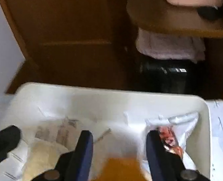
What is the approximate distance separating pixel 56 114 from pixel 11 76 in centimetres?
116.2

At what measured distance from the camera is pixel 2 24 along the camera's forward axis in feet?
3.880

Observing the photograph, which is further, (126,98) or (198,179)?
(126,98)

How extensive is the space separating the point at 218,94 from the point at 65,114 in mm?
468

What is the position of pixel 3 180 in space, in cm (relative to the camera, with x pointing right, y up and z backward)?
(-18.0, -15.1, -28.3)

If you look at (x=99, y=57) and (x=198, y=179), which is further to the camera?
(x=99, y=57)

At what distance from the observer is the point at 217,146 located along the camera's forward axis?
11.98 inches

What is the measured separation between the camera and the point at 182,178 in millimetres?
75

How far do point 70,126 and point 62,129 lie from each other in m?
0.015

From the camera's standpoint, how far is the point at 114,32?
1.200 metres

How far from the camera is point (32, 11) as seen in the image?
1.163 meters

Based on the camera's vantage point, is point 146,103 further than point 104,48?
No

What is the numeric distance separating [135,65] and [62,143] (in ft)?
3.608

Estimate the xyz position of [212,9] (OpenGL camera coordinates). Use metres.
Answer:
(0.270, 0.217, -0.470)

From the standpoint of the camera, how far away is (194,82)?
82.1cm

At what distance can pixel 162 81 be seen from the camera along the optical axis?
0.843 m

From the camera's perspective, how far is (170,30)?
468 millimetres
